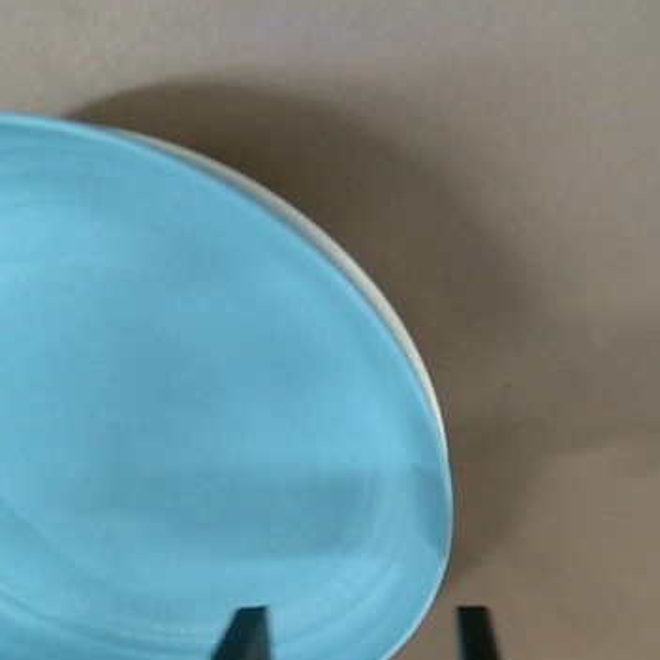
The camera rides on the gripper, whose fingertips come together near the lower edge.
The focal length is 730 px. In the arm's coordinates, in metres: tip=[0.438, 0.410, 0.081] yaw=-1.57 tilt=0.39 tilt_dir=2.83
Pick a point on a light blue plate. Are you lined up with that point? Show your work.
Light blue plate: pixel (115, 408)
Spot straight below the gripper: (393, 496)
Error right in the picture ≈ -0.085 m
Error up in the picture ≈ 0.019 m
Picture right, in the arm's axes = (cos(yaw), sin(yaw)) = (cos(-1.57), sin(-1.57)) = (0.001, -1.000)
Picture up, in the arm's axes = (-sin(yaw), cos(yaw)) = (1.000, 0.001)
Move = error right × picture right + error up × picture up = -0.085 × (0.001, -1.000) + 0.019 × (1.000, 0.001) = (0.019, 0.085) m
New position = tip + move = (0.438, 0.410) + (0.019, 0.085) = (0.457, 0.495) m
Distance to move = √(0.019² + 0.085²) = 0.087 m
Lined up (within 0.02 m)? 0.087 ≥ 0.02, so no
